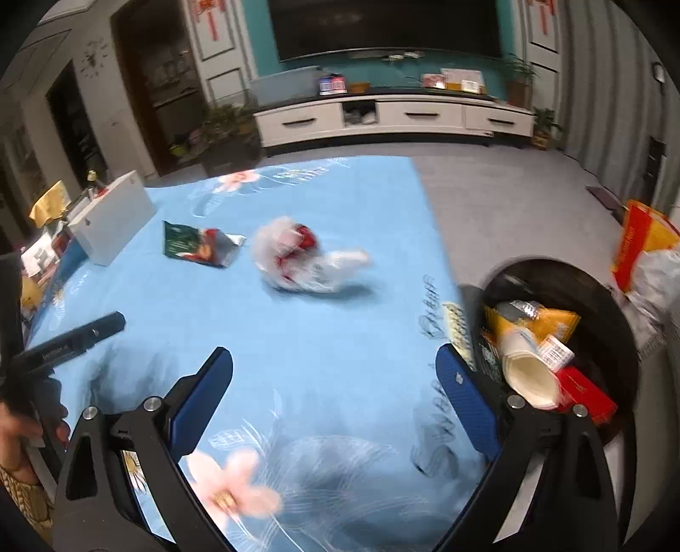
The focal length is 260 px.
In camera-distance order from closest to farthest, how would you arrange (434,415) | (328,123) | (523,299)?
(434,415), (523,299), (328,123)

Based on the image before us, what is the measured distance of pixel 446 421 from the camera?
156mm

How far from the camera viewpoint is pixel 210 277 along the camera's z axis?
0.983 feet

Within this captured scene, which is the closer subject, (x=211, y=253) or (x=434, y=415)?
(x=434, y=415)

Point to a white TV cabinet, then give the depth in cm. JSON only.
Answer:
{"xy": [391, 118], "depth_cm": 150.2}

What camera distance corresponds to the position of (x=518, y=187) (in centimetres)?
112.1

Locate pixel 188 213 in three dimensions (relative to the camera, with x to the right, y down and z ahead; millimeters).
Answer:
(-285, -120, 437)

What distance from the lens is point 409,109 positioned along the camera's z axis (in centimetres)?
143.5

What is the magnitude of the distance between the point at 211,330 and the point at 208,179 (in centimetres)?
44.4

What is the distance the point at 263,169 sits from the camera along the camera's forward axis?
19.88 inches

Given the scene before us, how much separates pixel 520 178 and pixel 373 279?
1.525m

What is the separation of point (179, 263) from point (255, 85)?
174.5 cm

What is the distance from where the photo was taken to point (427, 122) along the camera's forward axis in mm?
1485

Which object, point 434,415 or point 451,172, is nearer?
point 434,415

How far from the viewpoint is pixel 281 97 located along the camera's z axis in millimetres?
1500

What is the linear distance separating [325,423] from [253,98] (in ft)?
6.687

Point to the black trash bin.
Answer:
(591, 283)

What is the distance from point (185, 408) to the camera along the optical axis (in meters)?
0.065

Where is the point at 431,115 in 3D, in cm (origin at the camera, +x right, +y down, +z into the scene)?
(63.9, -108.3, 144.0)
